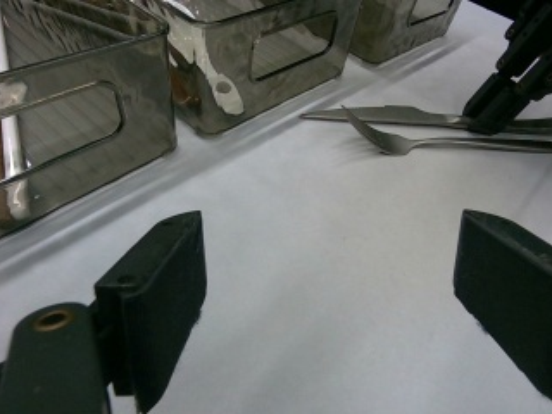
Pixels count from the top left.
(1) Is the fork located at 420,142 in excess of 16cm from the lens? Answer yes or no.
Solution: yes
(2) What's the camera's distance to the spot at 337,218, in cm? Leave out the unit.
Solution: 21.7
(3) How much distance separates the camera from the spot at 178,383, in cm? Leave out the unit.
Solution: 15.2
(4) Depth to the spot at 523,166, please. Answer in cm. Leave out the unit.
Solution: 27.1
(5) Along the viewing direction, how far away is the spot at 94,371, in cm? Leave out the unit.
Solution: 5.4
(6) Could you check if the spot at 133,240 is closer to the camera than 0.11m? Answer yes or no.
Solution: no
